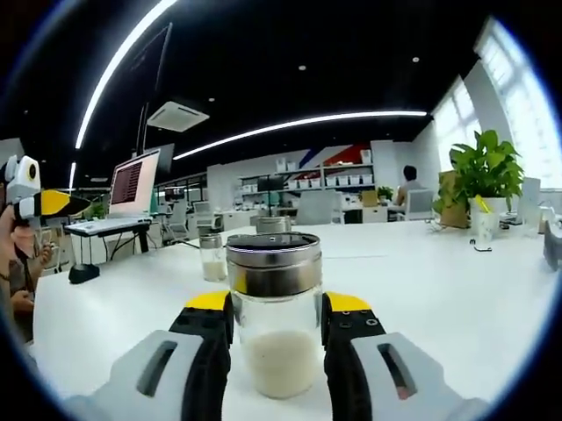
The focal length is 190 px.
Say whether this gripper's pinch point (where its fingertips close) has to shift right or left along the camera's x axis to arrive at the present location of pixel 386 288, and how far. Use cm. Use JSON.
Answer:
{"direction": "right", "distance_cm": 16.0}

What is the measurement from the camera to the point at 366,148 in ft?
15.346

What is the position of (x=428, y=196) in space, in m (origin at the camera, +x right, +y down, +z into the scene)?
(1.874, -0.163, 1.767)

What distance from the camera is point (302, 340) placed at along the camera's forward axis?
0.085 m

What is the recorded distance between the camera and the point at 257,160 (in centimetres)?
549.3

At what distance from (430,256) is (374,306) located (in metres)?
0.260

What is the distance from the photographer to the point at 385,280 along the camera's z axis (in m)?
0.265

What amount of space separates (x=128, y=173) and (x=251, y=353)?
2.595 ft

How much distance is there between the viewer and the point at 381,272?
30.2 centimetres

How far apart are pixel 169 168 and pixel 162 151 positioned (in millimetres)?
245

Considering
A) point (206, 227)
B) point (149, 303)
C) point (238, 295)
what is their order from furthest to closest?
point (206, 227) > point (149, 303) > point (238, 295)

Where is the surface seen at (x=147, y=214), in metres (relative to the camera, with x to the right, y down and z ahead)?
(-0.424, 0.015, 0.491)

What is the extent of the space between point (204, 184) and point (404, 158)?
19.344 ft

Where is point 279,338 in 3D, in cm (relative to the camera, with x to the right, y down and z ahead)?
(0.0, 7.0, 8.2)

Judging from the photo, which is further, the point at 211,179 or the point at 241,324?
the point at 211,179

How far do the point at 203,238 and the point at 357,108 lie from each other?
4.025 meters

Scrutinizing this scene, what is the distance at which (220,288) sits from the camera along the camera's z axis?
11.57 inches

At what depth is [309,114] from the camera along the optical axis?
3513 millimetres

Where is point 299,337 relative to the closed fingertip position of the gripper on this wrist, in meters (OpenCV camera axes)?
(0.000, 0.015, -0.043)

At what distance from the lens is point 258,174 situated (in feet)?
18.013

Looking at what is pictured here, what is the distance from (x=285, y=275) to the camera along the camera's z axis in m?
0.078

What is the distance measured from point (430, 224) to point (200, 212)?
12.606 ft

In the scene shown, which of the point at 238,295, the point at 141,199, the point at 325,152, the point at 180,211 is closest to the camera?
the point at 238,295

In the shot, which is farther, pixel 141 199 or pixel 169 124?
pixel 169 124

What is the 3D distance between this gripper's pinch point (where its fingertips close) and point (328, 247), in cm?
43.2

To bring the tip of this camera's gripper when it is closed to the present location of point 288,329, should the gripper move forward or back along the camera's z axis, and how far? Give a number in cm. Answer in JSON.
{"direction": "back", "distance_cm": 4.6}
